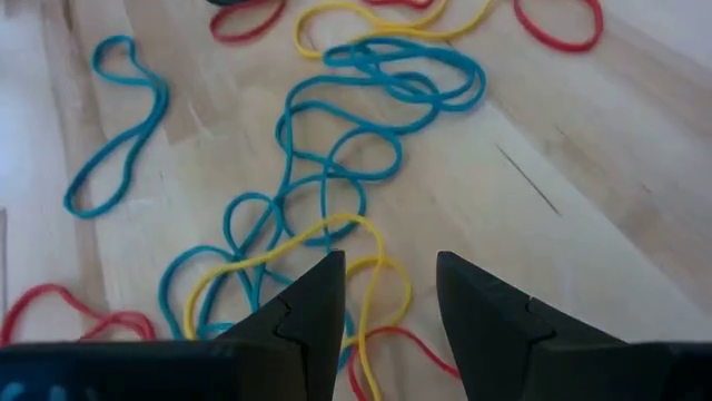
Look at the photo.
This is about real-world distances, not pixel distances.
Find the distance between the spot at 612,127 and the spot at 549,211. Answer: 4.4 centimetres
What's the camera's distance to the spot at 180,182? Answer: 16.4 centimetres
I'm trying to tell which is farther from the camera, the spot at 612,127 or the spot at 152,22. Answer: The spot at 152,22
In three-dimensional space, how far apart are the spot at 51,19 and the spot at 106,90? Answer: 10.7 centimetres
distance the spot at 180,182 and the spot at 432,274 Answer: 11.9 centimetres
